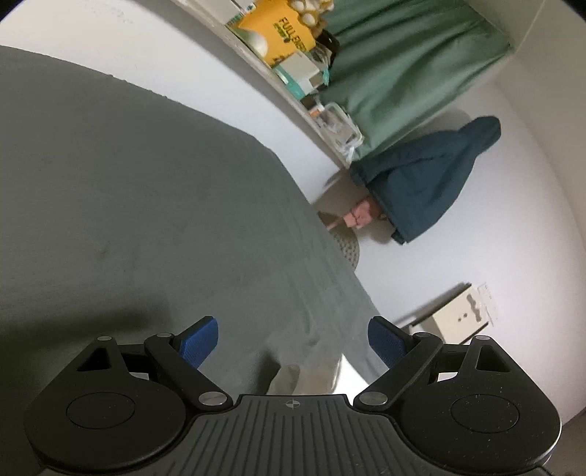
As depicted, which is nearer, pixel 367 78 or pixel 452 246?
pixel 367 78

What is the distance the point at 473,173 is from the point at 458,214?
35.7 centimetres

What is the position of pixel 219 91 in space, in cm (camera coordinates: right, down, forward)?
(-16.8, -38.4, 54.9)

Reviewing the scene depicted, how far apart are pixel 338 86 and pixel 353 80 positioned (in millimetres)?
104

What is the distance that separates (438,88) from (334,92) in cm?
63.4

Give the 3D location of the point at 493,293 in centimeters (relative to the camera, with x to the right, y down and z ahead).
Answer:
(167.4, 31.3, 183.1)

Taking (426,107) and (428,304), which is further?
(428,304)

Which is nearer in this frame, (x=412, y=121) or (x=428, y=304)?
(x=412, y=121)

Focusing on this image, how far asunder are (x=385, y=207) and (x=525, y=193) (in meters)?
1.346

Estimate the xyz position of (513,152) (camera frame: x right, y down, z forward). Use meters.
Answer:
(1.778, -0.830, 1.566)

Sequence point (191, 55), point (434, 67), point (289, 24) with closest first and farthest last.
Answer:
point (191, 55), point (289, 24), point (434, 67)

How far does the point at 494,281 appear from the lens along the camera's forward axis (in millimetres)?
1815

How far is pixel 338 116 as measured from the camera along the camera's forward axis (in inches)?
55.66

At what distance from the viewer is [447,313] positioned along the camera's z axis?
1.910 m

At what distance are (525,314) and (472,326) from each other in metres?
0.571

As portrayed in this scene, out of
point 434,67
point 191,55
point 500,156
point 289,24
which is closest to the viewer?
point 191,55

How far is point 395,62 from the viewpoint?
1276 millimetres

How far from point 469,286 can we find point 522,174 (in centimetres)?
104.0

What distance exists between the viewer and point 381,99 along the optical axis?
1375 mm

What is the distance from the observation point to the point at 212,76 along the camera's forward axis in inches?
19.35

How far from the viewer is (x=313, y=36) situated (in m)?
0.983

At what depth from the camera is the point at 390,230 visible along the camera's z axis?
2.040 m

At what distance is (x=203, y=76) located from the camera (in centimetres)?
47.8
